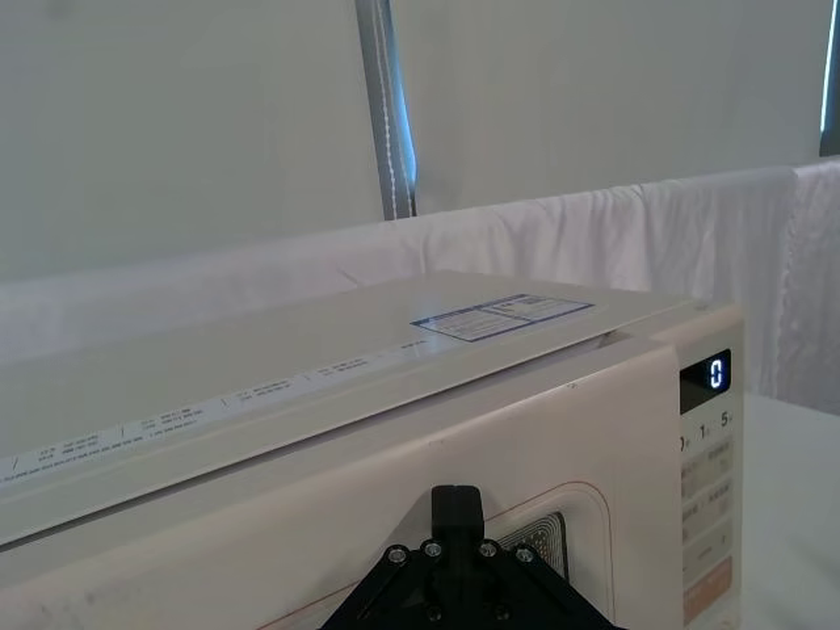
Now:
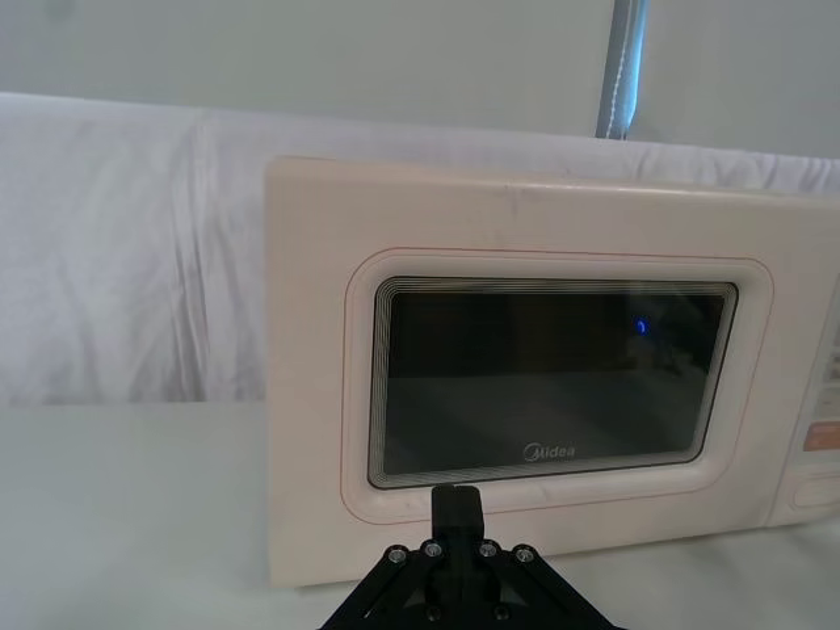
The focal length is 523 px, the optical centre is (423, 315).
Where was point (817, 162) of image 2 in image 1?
[598, 194]
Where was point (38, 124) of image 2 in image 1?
out of view
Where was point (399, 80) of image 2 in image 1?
[127, 192]
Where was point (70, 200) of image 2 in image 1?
out of view
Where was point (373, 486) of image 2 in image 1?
out of view
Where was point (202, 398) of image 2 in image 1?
out of view
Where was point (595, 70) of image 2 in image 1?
[361, 134]
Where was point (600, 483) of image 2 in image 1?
out of view
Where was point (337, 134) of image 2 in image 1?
[9, 311]
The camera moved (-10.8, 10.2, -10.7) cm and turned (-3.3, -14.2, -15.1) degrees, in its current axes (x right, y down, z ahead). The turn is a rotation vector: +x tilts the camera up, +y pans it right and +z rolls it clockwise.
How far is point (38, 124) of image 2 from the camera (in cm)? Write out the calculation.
Same point in image 1: out of view, so can't triangulate
Depth ~ 51.6 cm
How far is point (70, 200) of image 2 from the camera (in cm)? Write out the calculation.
Same point in image 1: out of view, so can't triangulate
Depth ~ 53.7 cm
